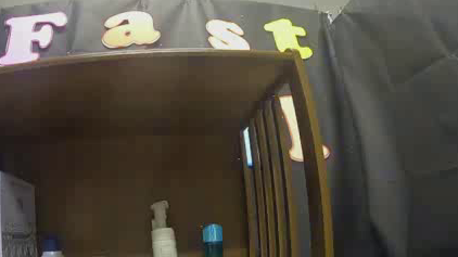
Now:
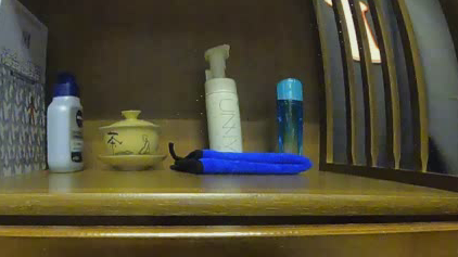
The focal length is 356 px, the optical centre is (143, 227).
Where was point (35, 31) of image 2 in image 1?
[25, 194]
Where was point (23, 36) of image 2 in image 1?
[18, 203]
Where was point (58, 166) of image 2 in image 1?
out of view
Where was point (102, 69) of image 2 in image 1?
[77, 210]
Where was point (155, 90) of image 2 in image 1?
[118, 227]
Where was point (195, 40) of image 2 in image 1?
[145, 188]
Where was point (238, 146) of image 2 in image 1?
out of view
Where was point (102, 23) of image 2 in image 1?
[74, 176]
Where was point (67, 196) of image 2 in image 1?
out of view
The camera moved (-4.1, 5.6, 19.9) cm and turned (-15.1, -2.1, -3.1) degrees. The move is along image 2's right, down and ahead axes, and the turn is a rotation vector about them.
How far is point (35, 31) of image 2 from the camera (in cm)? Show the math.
Match in image 1: (25, 194)
Lens distortion: too large to triangulate
Estimated depth ≈ 38.9 cm
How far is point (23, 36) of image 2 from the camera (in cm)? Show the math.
Match in image 1: (18, 203)
Lens distortion: too large to triangulate
Estimated depth ≈ 35.9 cm
